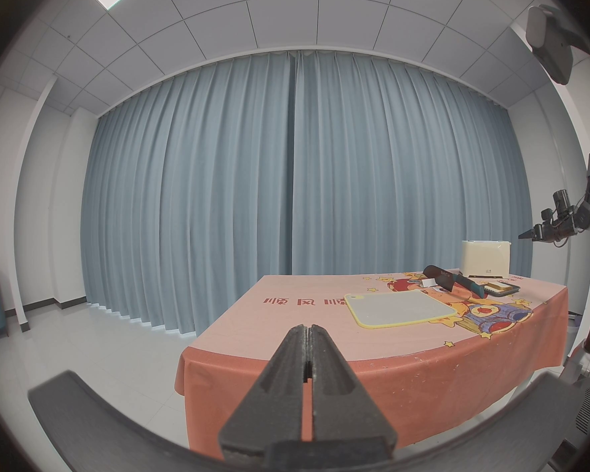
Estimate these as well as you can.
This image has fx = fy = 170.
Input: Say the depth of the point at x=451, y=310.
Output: 30.4cm
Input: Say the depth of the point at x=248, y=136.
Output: 133.2cm
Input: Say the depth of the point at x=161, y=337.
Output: 122.8cm
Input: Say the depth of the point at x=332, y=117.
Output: 128.0cm
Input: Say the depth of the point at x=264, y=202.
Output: 129.5cm
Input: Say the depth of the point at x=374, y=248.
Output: 122.2cm
